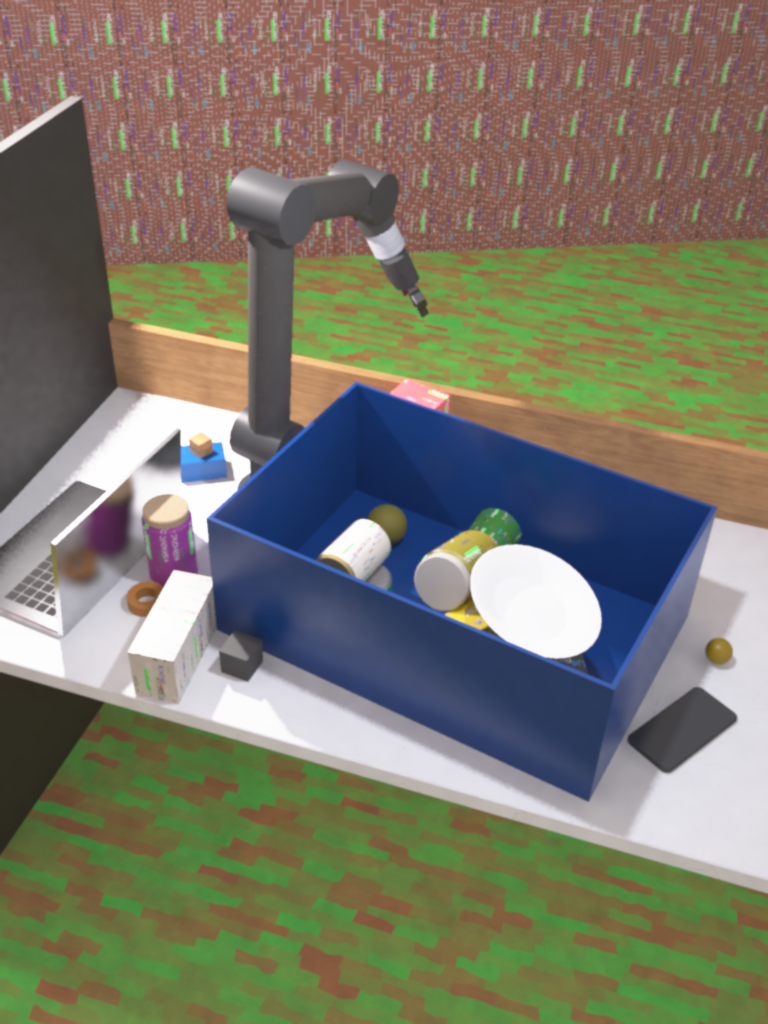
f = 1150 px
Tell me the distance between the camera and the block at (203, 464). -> Somewhere near 1.98 m.
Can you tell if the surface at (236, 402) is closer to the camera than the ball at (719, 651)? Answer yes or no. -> no
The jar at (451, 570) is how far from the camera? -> Roughly 1.56 m from the viewpoint.
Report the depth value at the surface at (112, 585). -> The surface at (112, 585) sits about 1.79 m away.
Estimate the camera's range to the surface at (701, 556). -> About 1.67 m from the camera.
